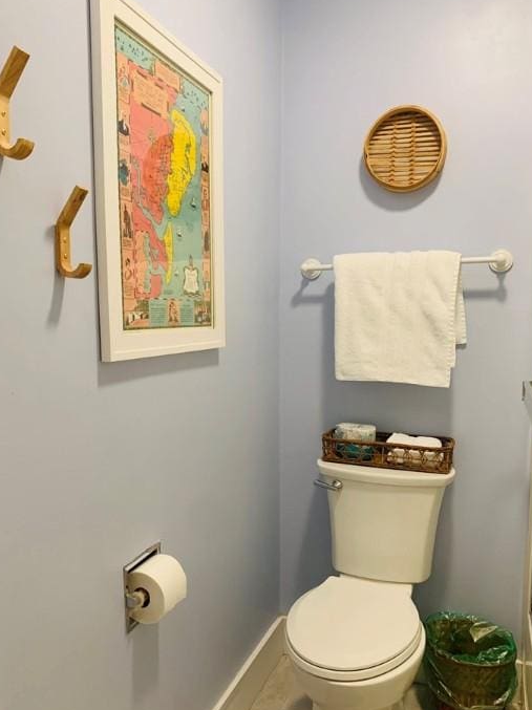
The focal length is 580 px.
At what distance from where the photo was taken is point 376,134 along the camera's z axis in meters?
1.98

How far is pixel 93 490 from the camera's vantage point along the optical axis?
3.76 feet

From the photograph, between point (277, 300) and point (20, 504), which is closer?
point (20, 504)

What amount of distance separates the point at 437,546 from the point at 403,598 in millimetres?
368

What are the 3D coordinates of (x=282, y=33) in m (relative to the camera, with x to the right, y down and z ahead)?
(0.06, -1.14, 2.08)

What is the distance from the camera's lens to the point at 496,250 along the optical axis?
6.17 ft

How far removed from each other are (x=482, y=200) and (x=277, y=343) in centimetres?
84

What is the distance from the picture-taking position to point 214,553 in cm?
167

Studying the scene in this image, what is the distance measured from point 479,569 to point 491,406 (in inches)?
22.4

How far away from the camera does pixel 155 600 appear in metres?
1.24

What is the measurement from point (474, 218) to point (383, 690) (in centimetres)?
142

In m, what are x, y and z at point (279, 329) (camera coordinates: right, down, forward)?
(0.05, -0.09, 2.16)

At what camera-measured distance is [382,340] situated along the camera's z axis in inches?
74.0

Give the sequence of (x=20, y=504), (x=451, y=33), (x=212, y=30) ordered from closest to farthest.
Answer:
1. (x=20, y=504)
2. (x=212, y=30)
3. (x=451, y=33)

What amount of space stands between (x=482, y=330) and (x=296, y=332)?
641 mm

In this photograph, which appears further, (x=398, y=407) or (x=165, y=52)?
(x=398, y=407)

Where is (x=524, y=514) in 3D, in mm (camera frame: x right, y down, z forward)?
(852, 527, 1909)

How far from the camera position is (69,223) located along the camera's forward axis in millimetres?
1022

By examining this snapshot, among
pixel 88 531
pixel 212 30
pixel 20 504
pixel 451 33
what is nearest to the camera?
pixel 20 504

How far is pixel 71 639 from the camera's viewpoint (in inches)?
42.7

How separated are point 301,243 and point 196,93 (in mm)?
755

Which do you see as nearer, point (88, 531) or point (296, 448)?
point (88, 531)

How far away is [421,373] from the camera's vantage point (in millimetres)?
1836
